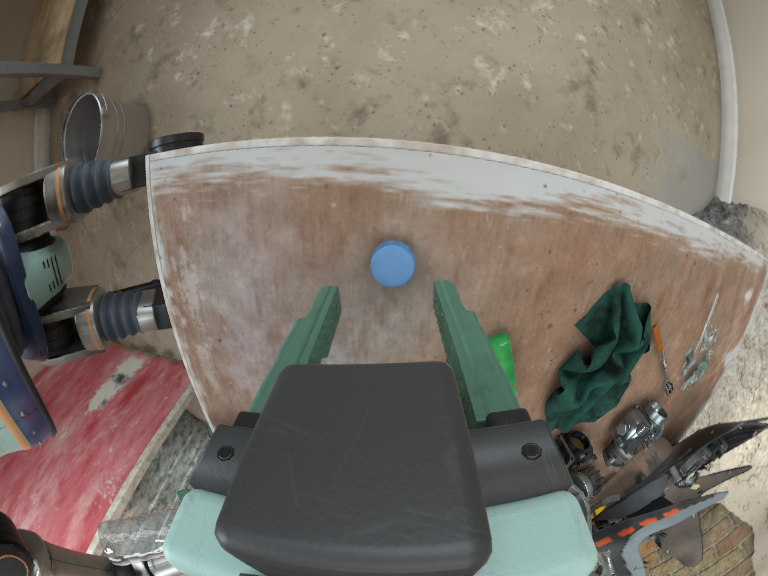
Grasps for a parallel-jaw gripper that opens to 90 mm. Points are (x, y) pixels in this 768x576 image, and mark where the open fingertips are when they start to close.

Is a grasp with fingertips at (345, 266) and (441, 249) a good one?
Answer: Yes

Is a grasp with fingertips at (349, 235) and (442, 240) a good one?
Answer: No

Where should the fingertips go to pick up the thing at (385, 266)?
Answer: [[359, 261], [428, 260]]

